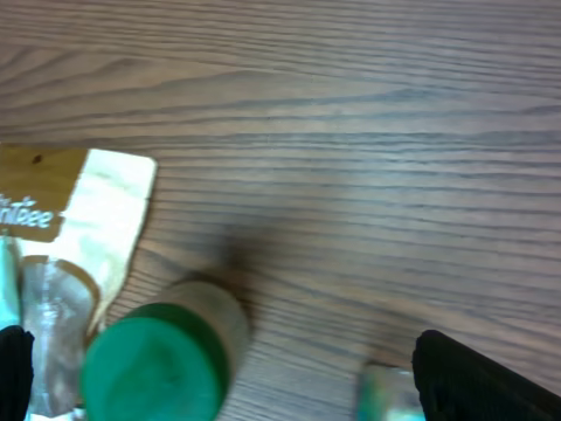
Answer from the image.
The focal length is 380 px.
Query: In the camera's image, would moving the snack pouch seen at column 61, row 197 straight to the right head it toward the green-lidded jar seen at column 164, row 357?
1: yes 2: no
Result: 1
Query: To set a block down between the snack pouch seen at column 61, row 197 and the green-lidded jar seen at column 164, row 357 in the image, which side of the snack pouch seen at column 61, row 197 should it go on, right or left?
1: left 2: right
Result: 2
